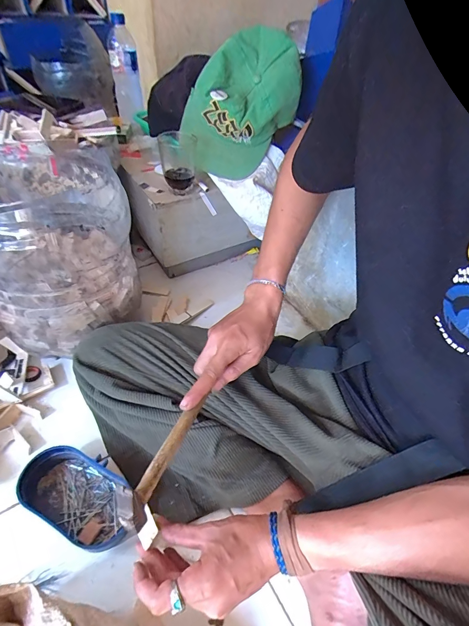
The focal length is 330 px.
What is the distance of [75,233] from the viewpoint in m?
0.623

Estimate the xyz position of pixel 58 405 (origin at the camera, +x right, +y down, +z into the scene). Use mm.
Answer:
(-288, 151, 539)

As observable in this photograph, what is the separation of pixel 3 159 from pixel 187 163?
295 millimetres

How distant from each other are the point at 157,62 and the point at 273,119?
651mm

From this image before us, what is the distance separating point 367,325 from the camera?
12.76 inches

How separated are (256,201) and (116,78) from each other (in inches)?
19.89

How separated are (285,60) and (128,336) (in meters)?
0.546

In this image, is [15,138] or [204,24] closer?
[15,138]

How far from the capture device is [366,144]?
25.8 centimetres

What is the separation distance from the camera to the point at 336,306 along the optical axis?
0.628m

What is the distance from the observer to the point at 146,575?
309mm

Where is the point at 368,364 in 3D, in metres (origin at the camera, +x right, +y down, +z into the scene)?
(0.161, 0.062, 0.396)

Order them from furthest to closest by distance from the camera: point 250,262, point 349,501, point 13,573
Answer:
point 250,262, point 13,573, point 349,501

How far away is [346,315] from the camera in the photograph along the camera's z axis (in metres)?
0.612

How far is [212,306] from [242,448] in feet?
1.114

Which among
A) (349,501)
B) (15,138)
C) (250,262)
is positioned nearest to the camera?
(349,501)

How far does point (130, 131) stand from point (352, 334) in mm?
738

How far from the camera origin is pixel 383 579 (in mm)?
285

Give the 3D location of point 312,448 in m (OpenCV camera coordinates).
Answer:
(0.091, 0.160, 0.388)

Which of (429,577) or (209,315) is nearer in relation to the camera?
(429,577)

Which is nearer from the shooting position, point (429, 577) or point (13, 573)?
point (429, 577)

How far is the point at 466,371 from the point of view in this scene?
0.823 feet

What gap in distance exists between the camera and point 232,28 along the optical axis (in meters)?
1.040
